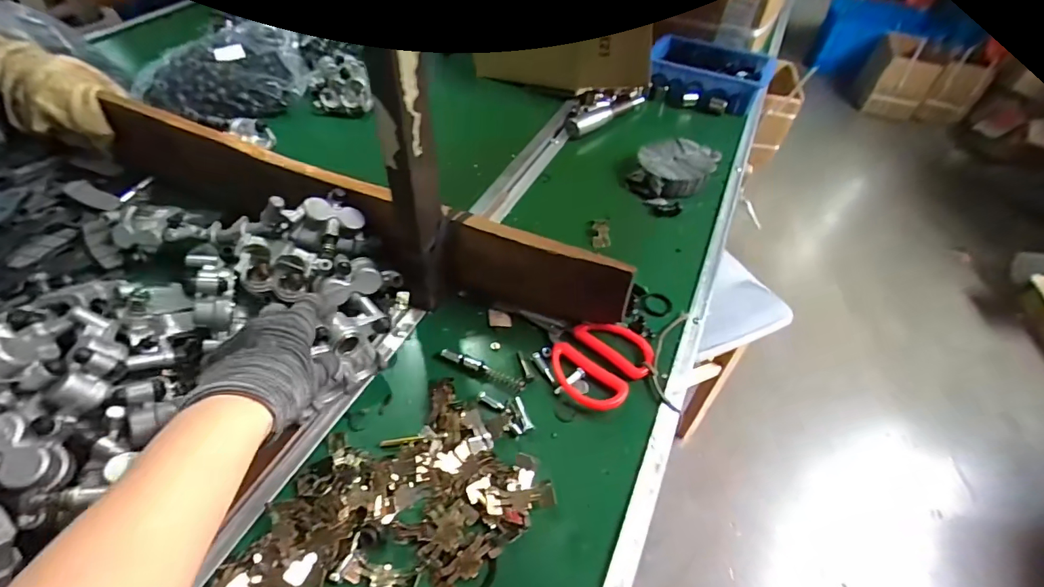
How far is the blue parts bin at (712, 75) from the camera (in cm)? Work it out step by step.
Edge pixels: (650, 60), (768, 84)
Physical size ~ 22.0 cm
Size in pixels = sqrt((768 - 650)**2 + (84 - 60)**2) = 120 px
Focal length ~ 480 px
Depth = focal length * physical size / size in pixels = 480 * 22.0 / 120 = 88.0 cm
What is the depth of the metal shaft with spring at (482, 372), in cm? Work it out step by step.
Edge pixels: (441, 350), (522, 390)
Physical size ~ 8.6 cm
Size in pixels = sqrt((522 - 441)**2 + (390 - 350)**2) = 90 px
Depth = focal length * physical size / size in pixels = 480 * 8.6 / 90 = 45.9 cm
